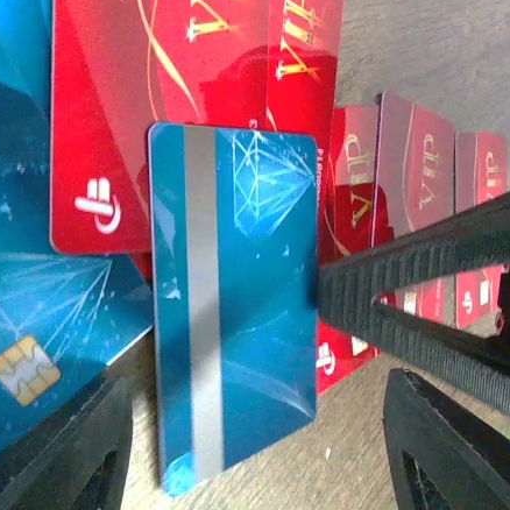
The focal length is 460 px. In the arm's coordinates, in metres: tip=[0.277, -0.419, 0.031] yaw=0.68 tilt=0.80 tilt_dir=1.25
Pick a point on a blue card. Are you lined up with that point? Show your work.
Blue card: pixel (233, 190)
Going straight down, the gripper lands at: (207, 378)
Error right in the picture ≈ 0.008 m
Error up in the picture ≈ 0.045 m
Picture right, in the arm's axes = (cos(yaw), sin(yaw)) = (cos(0.68), sin(0.68)) = (0.778, 0.629)
Picture up, in the arm's axes = (-sin(yaw), cos(yaw)) = (-0.629, 0.778)
Move = error right × picture right + error up × picture up = 0.008 × (0.778, 0.629) + 0.045 × (-0.629, 0.778) = (-0.022, 0.040) m
Target = tip + move = (0.277, -0.419) + (-0.022, 0.040) = (0.255, -0.379) m
Length of the move = √((-0.022)² + 0.040²) = 0.046 m
Lined up (within 0.02 m)? 0.046 ≥ 0.02, so no
